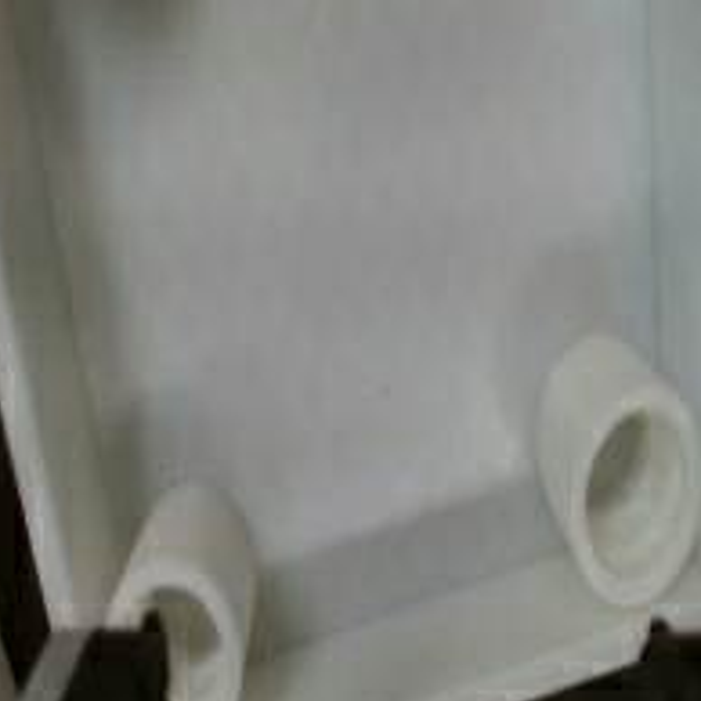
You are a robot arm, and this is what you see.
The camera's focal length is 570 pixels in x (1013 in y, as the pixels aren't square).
(1) Less than 30 centimetres from the camera: is that where the surface at [276, 345] is? Return a boolean.
Solution: True
(2) Need to know the nearer one: the surface at [19, 41] or the surface at [478, 493].
Solution: The surface at [19, 41]
(3) Looking at this photo, what's the depth of the surface at [142, 41]?
Solution: 13.8 centimetres
(4) Give the 3D distance separating the surface at [19, 41] and the surface at [142, 41].
Solution: 2.8 centimetres
(5) Camera distance of the surface at [19, 442]?
Solution: 12.6 centimetres
(6) What is the direct line distance between the surface at [478, 493] and the surface at [601, 204]?
Solution: 5.4 centimetres
